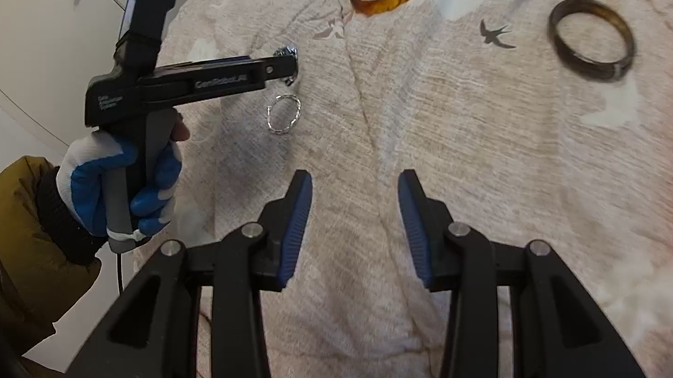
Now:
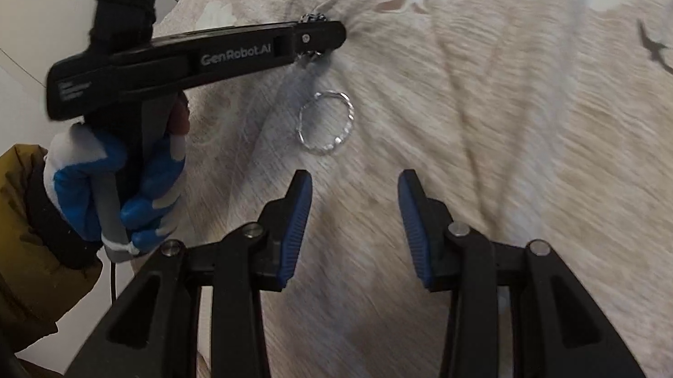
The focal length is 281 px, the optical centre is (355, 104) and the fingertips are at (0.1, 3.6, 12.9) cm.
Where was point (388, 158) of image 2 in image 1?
[319, 124]
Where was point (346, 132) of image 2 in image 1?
[296, 117]
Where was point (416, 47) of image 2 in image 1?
[336, 58]
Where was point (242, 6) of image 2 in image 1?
[223, 41]
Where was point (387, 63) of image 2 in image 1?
[318, 69]
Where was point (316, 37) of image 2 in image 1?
[277, 68]
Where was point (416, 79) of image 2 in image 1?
[336, 76]
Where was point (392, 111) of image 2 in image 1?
[322, 97]
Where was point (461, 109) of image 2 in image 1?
[359, 90]
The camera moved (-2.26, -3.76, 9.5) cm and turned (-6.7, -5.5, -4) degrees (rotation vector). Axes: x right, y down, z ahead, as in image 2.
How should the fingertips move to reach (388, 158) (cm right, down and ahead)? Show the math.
Same point in image 1: (319, 124)
Lens distortion: small
Without the rotation = (319, 124) rotated by (6.7, 5.5, 4) degrees = (346, 89)
Shift in y = 89 - 158 = -69 px
Pixels from centre = 89 - 104 = -15 px
Depth = (focal length × move down - pixels from centre × move ahead) / shift = (281 × (-3.76) - (-15) × 9.5) / (-69) = (-1056.56 - (-142.5)) / (-69) = -914.06 / (-69) = 13.2 cm
Right of the camera = (x - centre x) × depth / focal length = (388 - 355) × 13.2 / 281 = 1.6 cm
Down from the camera = (y - centre y) × depth / focal length = (158 - 104) × 13.2 / 281 = 2.5 cm
Offset = (right, down, depth) - fingertips = (1.6, 2.5, 13.2) - (0.1, 3.6, 12.9) = (1.5, -1.1, 0.3) cm
Between the fingers? maybe
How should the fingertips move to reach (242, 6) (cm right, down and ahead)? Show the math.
Same point in image 1: (223, 41)
Lens distortion: too large to triangulate
Depth ≈ 25.4 cm
Right of the camera ≈ -11.4 cm
Down from the camera ≈ -9.9 cm
Offset = (right, down, depth) - fingertips = (-11.4, -9.9, 25.4) - (0.1, 3.6, 12.9) = (-11.5, -13.5, 12.5) cm
Between the fingers? no
